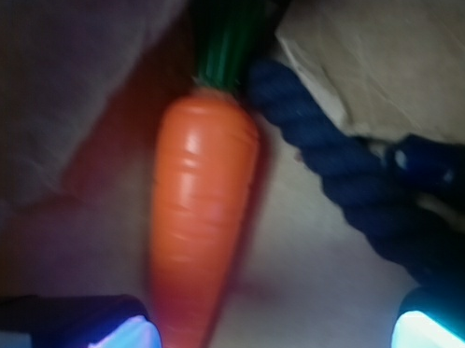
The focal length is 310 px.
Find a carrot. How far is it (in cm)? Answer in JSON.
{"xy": [208, 140], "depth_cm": 8.5}
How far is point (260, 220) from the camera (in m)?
0.10
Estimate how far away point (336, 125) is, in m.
0.08
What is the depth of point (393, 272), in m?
0.09
